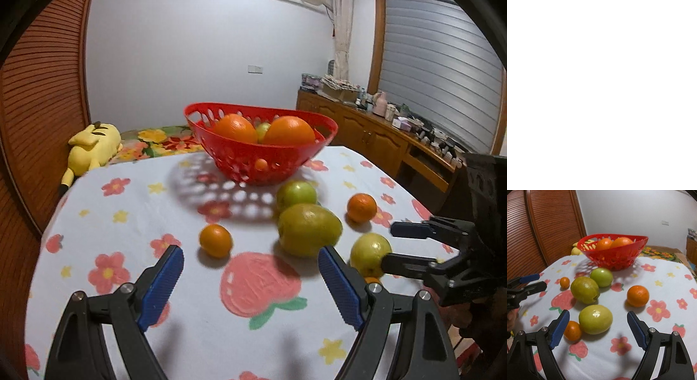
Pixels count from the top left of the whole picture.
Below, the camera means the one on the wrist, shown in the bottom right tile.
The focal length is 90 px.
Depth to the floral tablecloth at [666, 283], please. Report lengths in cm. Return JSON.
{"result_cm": 20.4}
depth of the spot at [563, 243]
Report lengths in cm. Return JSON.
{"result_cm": 91.3}
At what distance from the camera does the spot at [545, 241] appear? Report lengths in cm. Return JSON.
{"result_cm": 68.1}
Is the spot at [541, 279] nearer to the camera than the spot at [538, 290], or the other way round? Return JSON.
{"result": "spot at [538, 290]"}
